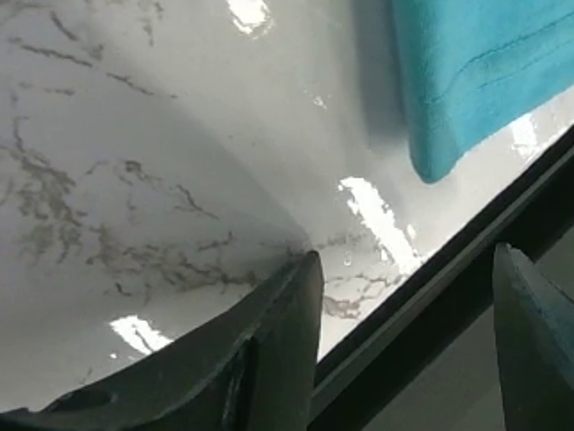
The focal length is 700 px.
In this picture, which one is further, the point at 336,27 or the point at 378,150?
the point at 378,150

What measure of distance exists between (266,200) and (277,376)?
42 millimetres

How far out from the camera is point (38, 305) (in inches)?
4.95

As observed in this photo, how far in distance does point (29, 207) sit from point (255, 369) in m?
0.047

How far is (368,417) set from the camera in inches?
7.68

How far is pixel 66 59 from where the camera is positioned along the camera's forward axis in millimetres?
107

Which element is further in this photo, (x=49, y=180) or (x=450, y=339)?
(x=450, y=339)

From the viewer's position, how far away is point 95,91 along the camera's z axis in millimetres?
111

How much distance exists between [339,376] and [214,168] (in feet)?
0.258

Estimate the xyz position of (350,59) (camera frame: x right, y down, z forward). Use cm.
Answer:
(1.2, -3.0, 13.1)

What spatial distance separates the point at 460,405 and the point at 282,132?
124mm

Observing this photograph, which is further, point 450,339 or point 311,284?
point 450,339

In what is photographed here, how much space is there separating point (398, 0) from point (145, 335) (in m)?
0.079

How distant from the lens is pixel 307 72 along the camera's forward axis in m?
0.128

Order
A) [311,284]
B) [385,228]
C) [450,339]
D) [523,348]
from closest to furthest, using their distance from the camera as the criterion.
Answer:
[523,348], [311,284], [385,228], [450,339]

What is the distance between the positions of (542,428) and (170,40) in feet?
0.264

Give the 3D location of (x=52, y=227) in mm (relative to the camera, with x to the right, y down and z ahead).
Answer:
(-37, 2, 120)

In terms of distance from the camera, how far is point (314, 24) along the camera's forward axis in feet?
0.406

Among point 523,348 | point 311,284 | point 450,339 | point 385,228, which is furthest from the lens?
point 450,339

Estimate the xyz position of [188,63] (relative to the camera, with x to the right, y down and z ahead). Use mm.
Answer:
(-16, -25, 116)

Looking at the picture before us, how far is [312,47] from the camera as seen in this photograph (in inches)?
4.96

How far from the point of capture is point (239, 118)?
12.6cm

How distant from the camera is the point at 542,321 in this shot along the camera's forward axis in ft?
0.326
